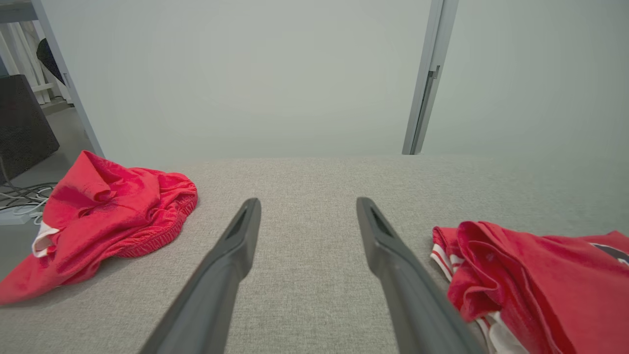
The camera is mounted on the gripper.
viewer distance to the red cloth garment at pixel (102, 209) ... 9.8 inches
